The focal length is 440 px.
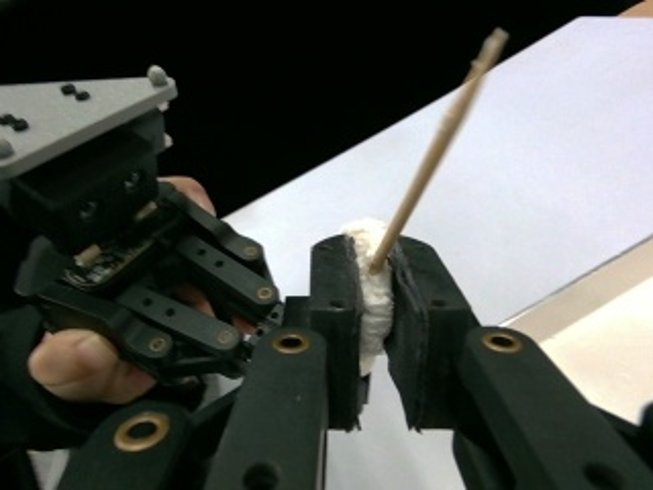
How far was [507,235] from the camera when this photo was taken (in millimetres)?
275

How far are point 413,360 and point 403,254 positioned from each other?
0.027 meters

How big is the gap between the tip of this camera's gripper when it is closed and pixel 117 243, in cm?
10.2

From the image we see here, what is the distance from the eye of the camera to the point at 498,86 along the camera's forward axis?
0.448 m

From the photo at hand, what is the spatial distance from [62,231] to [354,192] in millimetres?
288

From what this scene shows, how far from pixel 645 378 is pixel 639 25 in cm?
39.7

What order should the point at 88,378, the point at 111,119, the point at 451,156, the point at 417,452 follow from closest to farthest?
the point at 111,119 < the point at 88,378 < the point at 417,452 < the point at 451,156

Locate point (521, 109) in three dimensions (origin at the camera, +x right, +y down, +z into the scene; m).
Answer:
(0.173, -0.121, 0.392)

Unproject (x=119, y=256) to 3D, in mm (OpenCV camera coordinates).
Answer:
(-75, 4, 161)

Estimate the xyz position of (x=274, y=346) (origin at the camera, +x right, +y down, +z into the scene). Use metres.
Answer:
(-0.008, 0.016, 0.070)

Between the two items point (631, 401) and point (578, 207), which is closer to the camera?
point (631, 401)

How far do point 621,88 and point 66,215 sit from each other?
0.394 metres

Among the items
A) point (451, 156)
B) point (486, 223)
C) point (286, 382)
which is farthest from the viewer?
point (451, 156)

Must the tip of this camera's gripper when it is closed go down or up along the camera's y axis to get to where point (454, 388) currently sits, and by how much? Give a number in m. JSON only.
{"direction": "down", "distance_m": 0.017}

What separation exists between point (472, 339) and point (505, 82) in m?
0.449

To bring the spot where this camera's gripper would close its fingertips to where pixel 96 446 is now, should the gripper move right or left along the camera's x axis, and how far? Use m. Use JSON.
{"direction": "left", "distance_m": 0.037}

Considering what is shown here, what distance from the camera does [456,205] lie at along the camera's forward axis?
324 millimetres

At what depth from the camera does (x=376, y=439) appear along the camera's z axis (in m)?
0.207

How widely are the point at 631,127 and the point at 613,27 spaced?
0.682ft

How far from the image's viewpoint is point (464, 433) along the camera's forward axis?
2.85 inches

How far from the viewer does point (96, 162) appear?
142 millimetres

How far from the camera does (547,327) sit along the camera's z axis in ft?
0.691

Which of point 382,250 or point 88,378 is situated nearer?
point 382,250

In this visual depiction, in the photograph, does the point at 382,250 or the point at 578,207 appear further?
the point at 578,207

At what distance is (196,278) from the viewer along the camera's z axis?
0.174 metres

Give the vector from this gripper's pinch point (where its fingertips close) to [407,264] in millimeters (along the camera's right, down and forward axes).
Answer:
(8, -4, -18)

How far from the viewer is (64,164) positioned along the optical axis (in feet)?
0.448
